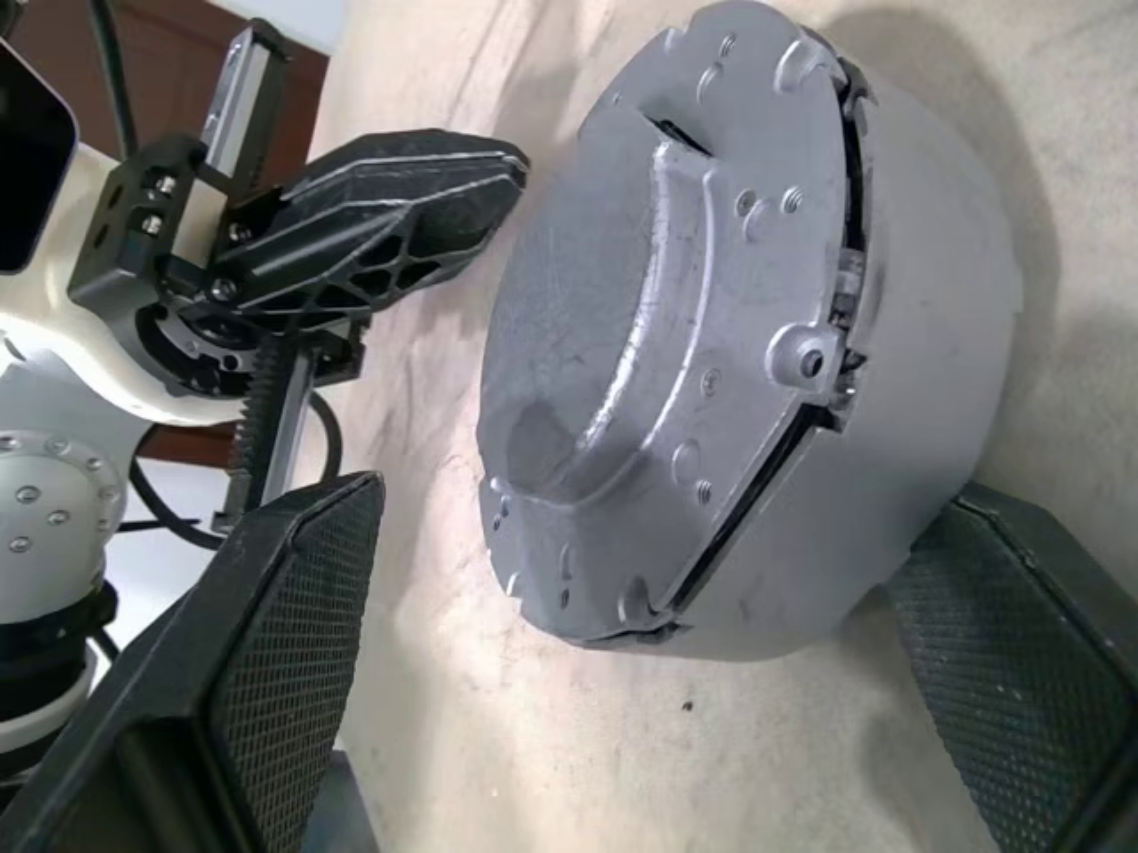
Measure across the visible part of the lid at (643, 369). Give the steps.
Physical size ≈ 8.7 cm
Endpoints: (519, 595), (823, 46)
Apparent size = √((823 − 519)² + (595 − 46)²) = 628 px
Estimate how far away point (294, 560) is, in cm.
7.1
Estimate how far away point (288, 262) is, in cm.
14.3
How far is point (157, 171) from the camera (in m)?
0.15
